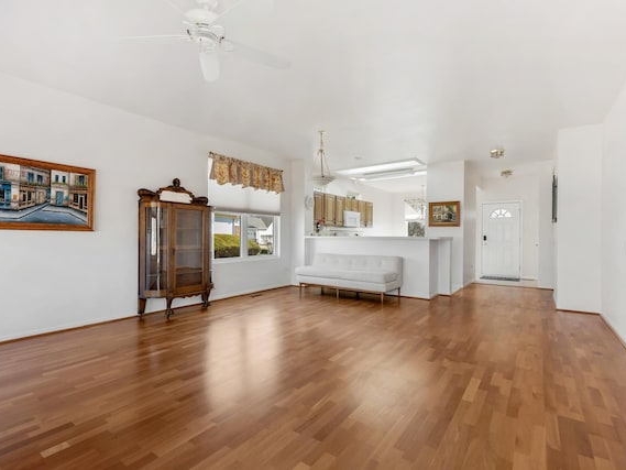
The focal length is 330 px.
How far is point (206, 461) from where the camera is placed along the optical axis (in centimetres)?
161

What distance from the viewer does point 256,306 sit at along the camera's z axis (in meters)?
5.10

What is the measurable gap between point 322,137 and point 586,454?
465cm

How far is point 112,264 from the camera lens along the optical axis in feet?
13.8

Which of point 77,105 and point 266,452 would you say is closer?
point 266,452

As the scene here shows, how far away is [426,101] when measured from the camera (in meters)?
3.85

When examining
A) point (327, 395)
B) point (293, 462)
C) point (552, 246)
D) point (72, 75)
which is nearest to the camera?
point (293, 462)

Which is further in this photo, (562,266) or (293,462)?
(562,266)

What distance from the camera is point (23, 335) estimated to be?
3455 millimetres

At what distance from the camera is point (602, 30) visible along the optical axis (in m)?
2.49

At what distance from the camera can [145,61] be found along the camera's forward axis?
3.00 meters

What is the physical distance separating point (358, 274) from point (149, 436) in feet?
13.6

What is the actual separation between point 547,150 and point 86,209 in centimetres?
720

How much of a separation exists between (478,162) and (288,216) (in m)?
4.07

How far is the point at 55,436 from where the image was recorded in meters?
1.82

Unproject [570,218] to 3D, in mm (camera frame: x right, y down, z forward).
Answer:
(3705, -239, 4736)

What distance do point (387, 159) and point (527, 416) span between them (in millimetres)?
5340

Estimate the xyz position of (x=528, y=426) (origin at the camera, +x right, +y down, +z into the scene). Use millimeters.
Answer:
(1254, 1112, 1913)

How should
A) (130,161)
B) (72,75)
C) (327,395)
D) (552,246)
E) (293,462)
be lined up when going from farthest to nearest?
(552,246), (130,161), (72,75), (327,395), (293,462)

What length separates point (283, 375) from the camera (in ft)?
8.52

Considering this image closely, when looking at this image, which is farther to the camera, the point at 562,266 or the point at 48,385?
the point at 562,266

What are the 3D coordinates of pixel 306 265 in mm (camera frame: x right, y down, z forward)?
(-137, 647, 6926)

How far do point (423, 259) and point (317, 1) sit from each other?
178 inches
